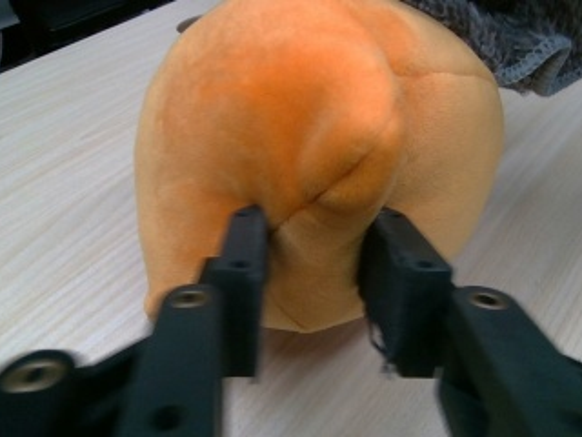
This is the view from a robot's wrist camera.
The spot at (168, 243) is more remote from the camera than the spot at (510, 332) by 5.4 centimeters.
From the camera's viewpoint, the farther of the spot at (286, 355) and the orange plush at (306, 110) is the spot at (286, 355).
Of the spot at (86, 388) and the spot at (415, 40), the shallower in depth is the spot at (86, 388).
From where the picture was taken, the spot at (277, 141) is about 8.9 centimeters away.
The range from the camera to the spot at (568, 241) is 18.0 centimeters.
